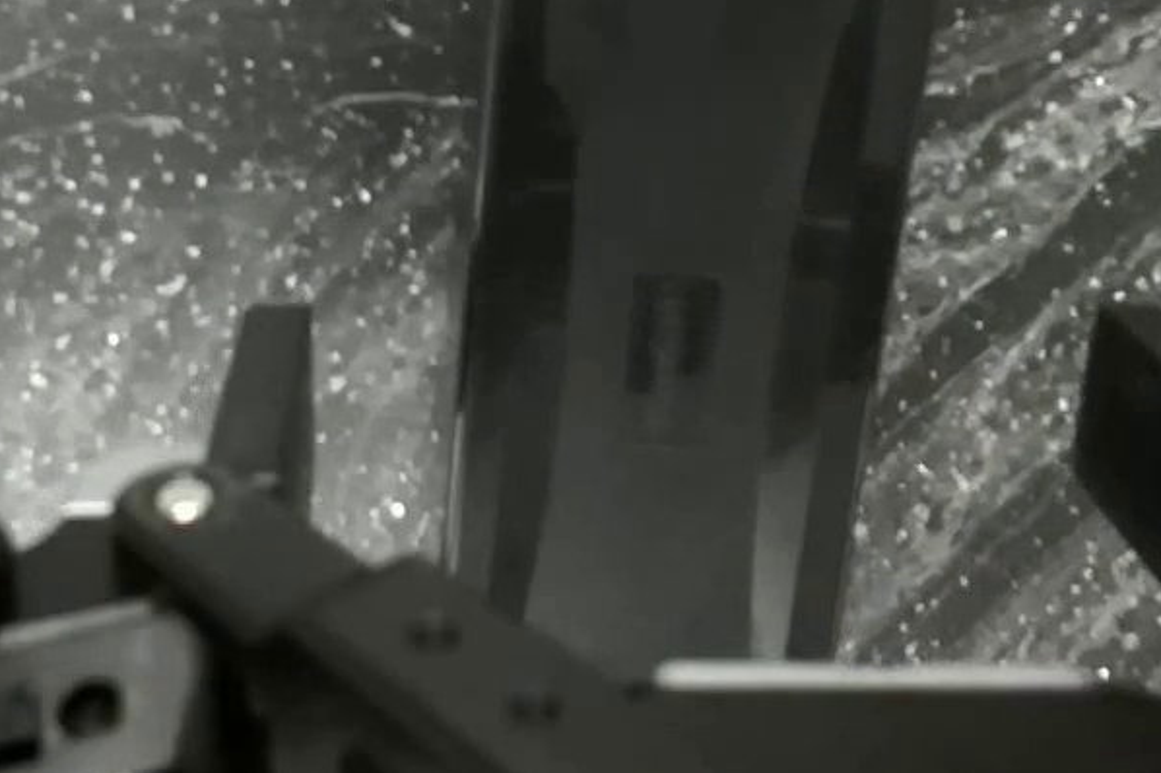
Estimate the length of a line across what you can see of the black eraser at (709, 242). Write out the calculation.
Real span ≈ 5.5 cm
Edge pixels: (476, 212), (894, 267)
Span in the image = √((894 - 476)² + (267 - 212)²) = 422 px
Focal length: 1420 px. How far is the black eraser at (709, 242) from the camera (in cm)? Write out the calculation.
Distance = focal length × real span / span in the image = 1420 × 5.5 / 422 = 18.5 cm
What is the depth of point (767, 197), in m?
0.18
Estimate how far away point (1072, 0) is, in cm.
17.9
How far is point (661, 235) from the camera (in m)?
0.19
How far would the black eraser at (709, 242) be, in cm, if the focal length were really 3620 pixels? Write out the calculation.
Distance = focal length × real span / span in the image = 3620 × 5.5 / 422 = 47.2 cm
